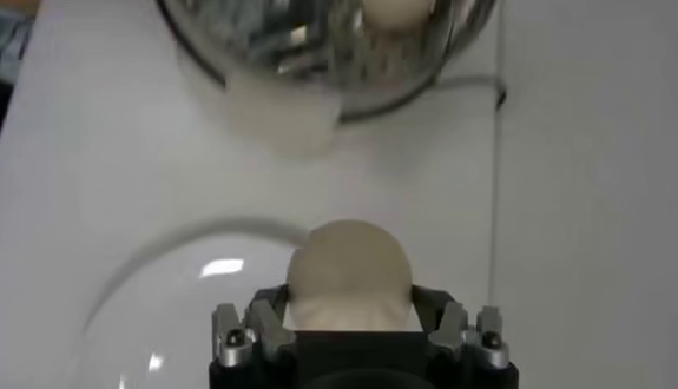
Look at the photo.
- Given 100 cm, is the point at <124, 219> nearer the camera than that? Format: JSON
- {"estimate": true}
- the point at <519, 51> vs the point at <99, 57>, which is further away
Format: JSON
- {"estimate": "point at <519, 51>"}
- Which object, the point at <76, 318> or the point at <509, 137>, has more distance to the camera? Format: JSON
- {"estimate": "point at <509, 137>"}
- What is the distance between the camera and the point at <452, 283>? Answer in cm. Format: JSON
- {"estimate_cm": 49.8}
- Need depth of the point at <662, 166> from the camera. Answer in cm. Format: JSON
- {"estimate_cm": 61.7}
